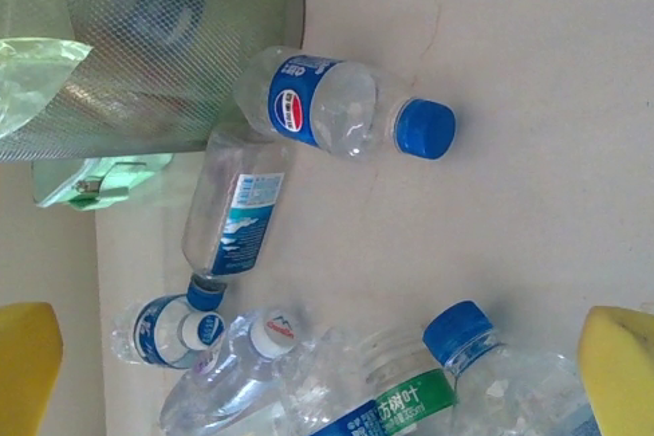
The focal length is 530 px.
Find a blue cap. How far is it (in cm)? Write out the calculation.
Location: (426, 125)
Opposite edges: (397, 120), (453, 137)
Size in pixels = √((453 − 397)² + (137 − 120)²) = 59 px
True size ≈ 3.1 cm
Depth = focal length × true size / size in pixels = 530 × 3.1 / 59 = 27.8 cm
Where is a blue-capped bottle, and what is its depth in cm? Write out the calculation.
Location: (349, 109)
Opposite edges: (331, 154), (359, 64)
Size in pixels = √((359 − 331)² + (154 − 64)²) = 94 px
True size ≈ 5.5 cm
Depth = focal length × true size / size in pixels = 530 × 5.5 / 94 = 31.0 cm
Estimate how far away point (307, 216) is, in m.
0.393
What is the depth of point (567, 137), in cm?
24.9
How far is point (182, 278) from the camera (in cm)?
54.4
